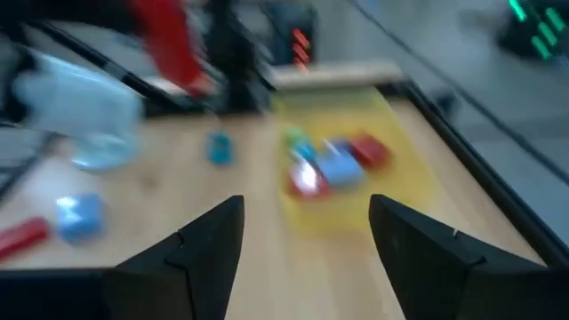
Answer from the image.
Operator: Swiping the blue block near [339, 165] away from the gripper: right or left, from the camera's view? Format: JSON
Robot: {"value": "right"}
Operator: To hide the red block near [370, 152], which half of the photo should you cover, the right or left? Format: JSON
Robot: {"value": "right"}
